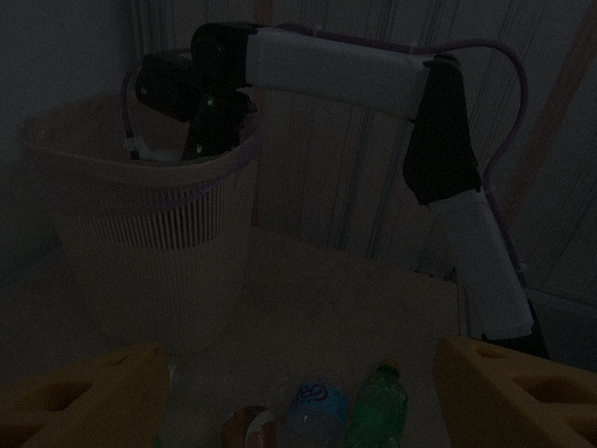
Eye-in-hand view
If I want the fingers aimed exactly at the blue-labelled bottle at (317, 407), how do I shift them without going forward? right 2.4 centimetres, down 30.4 centimetres
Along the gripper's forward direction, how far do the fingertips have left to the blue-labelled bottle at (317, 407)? about 21.2 centimetres
